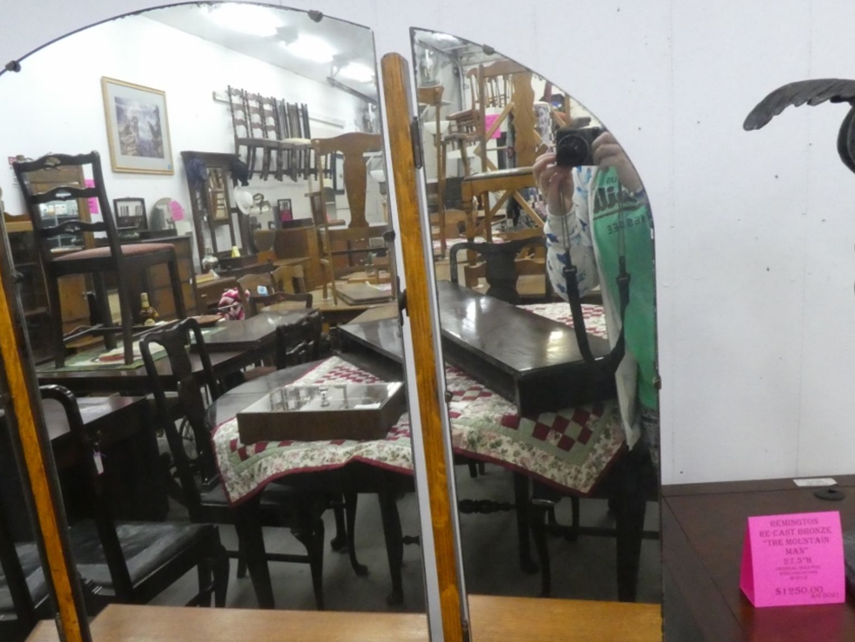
Prompt: Next, the distance between the pink price tag seen at column 793, row 560 and the arched mirror panel seen at column 221, row 359.
Response: 61.6 cm.

Prompt: Width of the pink price tag seen at column 793, row 560 please.
Response: 10.7 cm.

